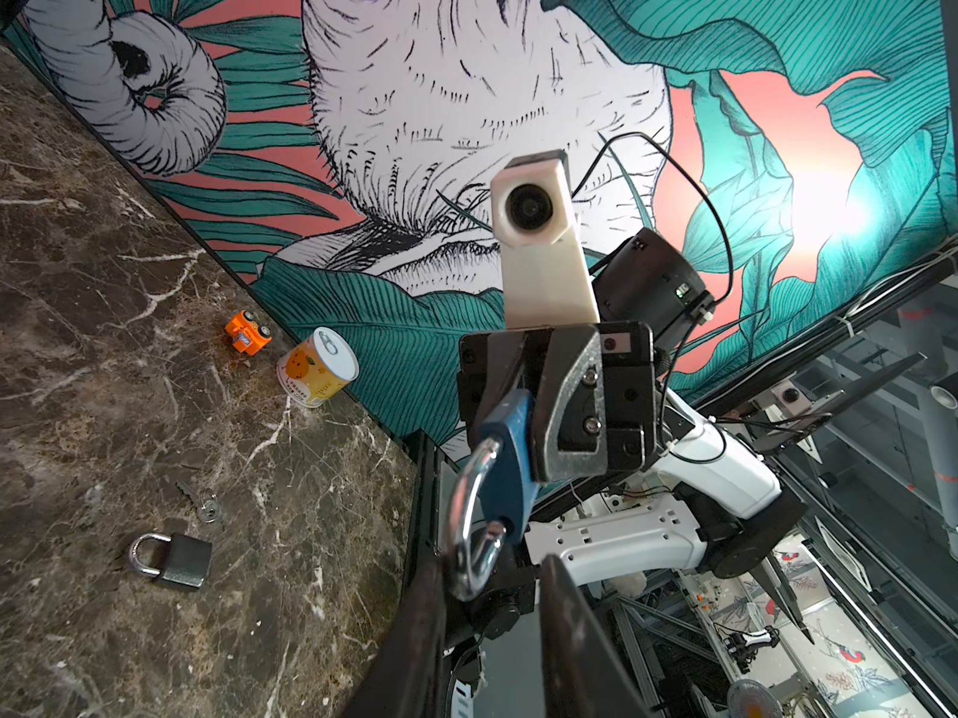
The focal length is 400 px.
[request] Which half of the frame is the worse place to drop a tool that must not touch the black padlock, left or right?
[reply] left
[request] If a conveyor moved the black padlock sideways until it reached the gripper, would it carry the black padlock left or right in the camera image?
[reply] right
